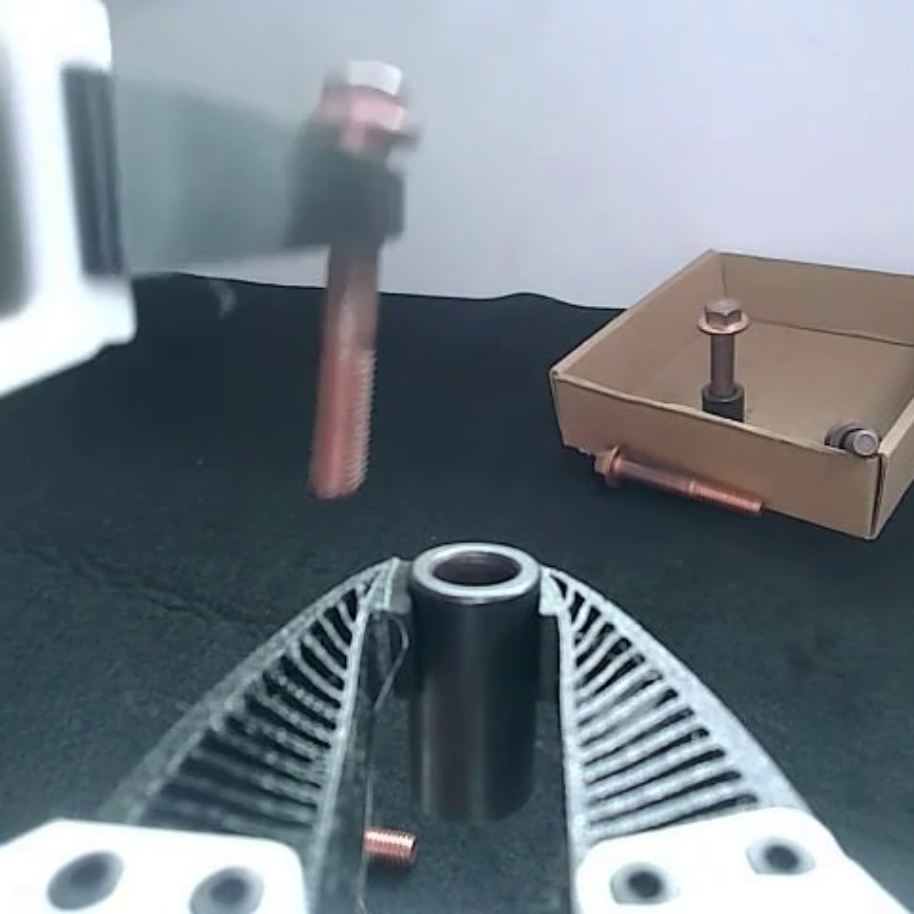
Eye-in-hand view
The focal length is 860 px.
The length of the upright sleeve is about 4.3 centimetres.
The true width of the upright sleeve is 1.9 centimetres.
